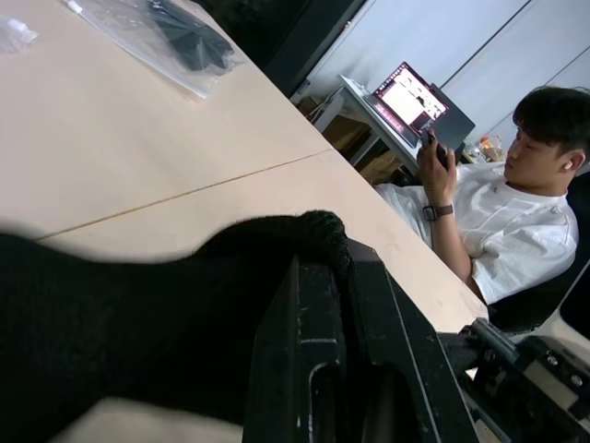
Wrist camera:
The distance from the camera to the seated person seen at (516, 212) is 89.0cm.
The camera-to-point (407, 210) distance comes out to 94.1cm.
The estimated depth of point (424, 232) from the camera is 93.0cm.
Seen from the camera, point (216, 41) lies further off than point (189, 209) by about 24.8cm.
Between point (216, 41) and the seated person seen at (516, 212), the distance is 78.9cm.
